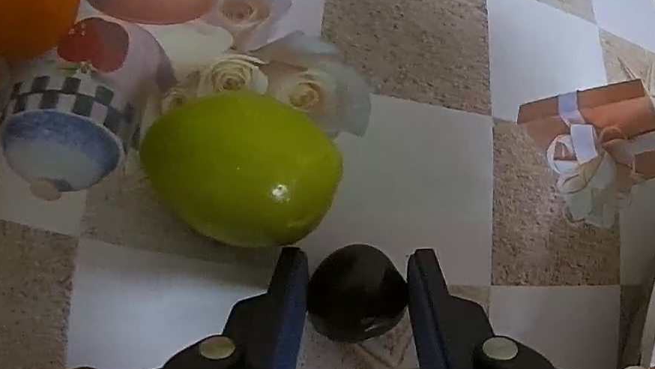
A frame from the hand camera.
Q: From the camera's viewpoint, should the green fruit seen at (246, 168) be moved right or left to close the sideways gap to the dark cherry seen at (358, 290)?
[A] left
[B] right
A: B
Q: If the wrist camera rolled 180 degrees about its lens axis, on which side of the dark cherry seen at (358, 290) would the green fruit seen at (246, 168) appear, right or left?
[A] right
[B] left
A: A
